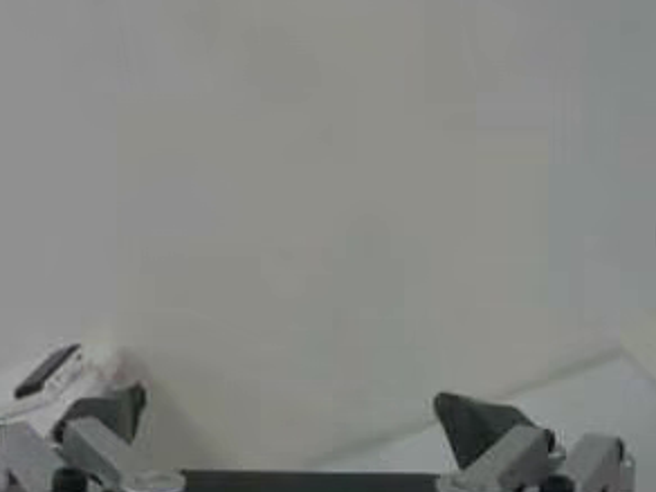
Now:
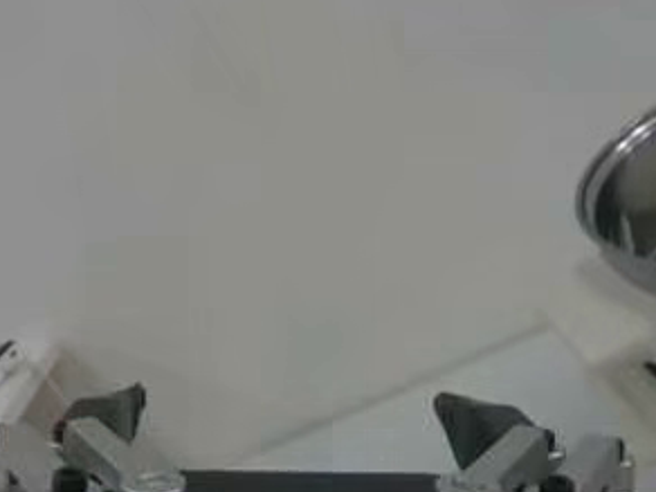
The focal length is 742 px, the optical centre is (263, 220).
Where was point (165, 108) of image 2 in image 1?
[237, 123]
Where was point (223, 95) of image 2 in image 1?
[295, 112]
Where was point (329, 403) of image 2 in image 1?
[387, 421]
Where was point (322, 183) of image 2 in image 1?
[389, 201]
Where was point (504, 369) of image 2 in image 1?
[569, 397]
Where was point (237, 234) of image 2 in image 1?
[302, 249]
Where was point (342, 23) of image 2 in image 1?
[416, 44]
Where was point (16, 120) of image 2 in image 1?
[92, 130]
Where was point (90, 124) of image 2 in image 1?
[164, 136]
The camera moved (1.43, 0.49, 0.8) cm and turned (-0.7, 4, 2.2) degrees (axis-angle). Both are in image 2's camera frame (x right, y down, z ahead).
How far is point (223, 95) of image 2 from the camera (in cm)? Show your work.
Same point in image 1: (295, 112)
Lens distortion: small
Corrected for the turn = (295, 112) rotated by (0.7, -4, -2.2) degrees = (239, 103)
Shift in x = 239 − 223 = 16 px
Pixels from centre = 239 − 263 = -24 px
Depth = (focal length × move right − pixels from centre × move ahead) ÷ shift = (742 × 1.43 − (-24) × 0.8) ÷ 16 = (1061.06 − (-19.2)) ÷ 16 = 1080.26 ÷ 16 = 67.5 cm
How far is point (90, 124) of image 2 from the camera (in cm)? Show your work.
Same point in image 1: (164, 136)
Lens distortion: small
Corrected for the turn = (164, 136) rotated by (0.7, -4, -2.2) degrees = (107, 131)
Shift in x = 107 − 90 = 17 px
Pixels from centre = 107 − 263 = -156 px
Depth = (focal length × move right − pixels from centre × move ahead) ÷ shift = (742 × 1.43 − (-156) × 0.8) ÷ 17 = (1061.06 − (-124.8)) ÷ 17 = 1185.86 ÷ 17 = 69.8 cm
